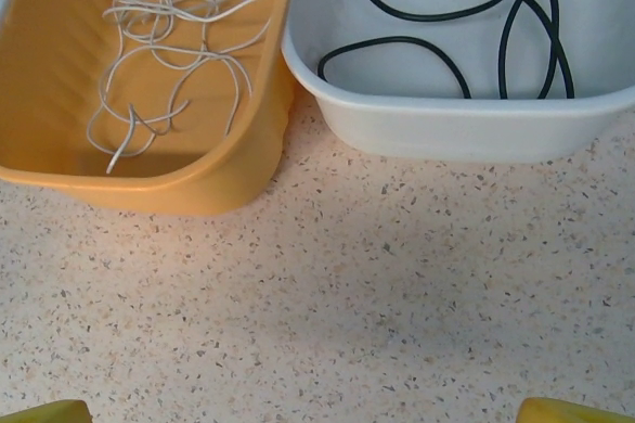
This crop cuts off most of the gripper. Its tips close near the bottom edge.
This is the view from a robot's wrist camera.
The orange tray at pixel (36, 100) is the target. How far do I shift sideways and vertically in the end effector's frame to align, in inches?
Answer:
The gripper should go 6.0 in to the left and 2.0 in up.
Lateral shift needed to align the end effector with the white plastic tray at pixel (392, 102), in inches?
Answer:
Estimate: 1.4 in to the right.
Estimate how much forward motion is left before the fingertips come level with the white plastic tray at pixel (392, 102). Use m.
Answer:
0.106 m more.
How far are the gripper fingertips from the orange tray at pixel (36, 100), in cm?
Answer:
About 25.0 cm.
